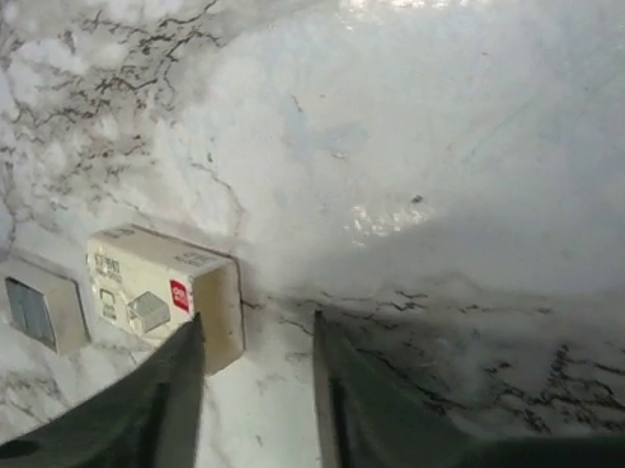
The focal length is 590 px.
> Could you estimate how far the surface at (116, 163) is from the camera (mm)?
193 millimeters
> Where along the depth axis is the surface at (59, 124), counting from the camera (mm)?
211 millimeters
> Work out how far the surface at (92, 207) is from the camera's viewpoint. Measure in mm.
212 millimeters
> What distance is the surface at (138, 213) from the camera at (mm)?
193 millimeters
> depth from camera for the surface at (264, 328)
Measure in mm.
167 millimeters
